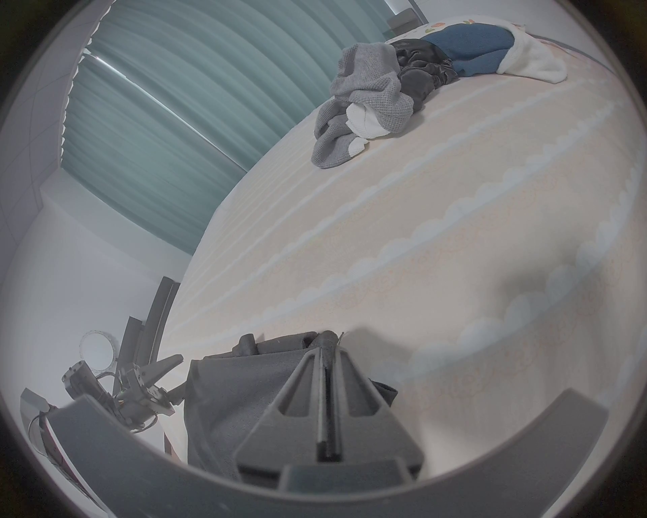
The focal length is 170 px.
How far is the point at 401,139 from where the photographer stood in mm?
178

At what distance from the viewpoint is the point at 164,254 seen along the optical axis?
1836 millimetres

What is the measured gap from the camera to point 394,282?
0.368ft

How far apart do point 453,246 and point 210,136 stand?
170.8 cm

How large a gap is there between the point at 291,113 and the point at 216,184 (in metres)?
0.950

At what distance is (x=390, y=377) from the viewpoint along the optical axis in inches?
3.35

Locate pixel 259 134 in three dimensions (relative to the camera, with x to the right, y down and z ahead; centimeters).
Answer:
(-50.4, -97.9, 113.8)

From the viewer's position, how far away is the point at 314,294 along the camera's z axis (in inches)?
6.02

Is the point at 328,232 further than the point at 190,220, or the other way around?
the point at 190,220

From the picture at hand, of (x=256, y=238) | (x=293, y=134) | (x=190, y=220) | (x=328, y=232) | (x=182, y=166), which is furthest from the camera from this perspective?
(x=190, y=220)

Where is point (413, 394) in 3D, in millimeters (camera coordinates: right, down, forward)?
(48, 72, 73)

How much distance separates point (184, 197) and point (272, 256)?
1.986m

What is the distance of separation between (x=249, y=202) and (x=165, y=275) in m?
2.263

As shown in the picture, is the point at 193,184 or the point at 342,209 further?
the point at 193,184

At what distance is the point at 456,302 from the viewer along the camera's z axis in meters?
0.082

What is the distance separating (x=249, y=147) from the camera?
1.216 metres

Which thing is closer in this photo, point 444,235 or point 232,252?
point 444,235

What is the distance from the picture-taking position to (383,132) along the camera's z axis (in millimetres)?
191

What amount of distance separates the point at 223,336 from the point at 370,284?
0.233 metres

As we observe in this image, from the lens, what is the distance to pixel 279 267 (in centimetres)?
21.0

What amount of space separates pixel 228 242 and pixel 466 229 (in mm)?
506

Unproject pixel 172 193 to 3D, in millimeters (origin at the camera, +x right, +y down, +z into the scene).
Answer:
(-1592, -695, 1410)

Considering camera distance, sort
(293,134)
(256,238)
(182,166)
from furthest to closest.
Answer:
1. (182,166)
2. (293,134)
3. (256,238)
